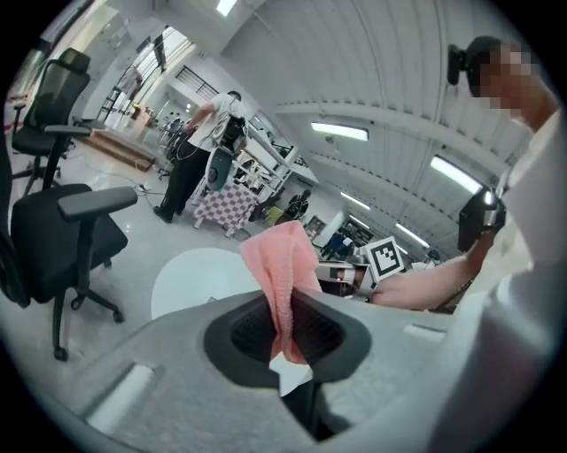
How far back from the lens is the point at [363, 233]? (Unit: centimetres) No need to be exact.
438 centimetres from the camera.
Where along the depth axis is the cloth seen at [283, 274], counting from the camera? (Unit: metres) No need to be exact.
Estimated at 0.09 metres.
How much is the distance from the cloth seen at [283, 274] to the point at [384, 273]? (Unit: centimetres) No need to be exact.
That's roughly 22 centimetres.
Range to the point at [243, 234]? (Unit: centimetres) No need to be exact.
Its depth is about 247 centimetres.
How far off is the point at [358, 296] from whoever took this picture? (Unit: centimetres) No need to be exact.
Around 22 centimetres.
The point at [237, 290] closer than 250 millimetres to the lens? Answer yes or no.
No
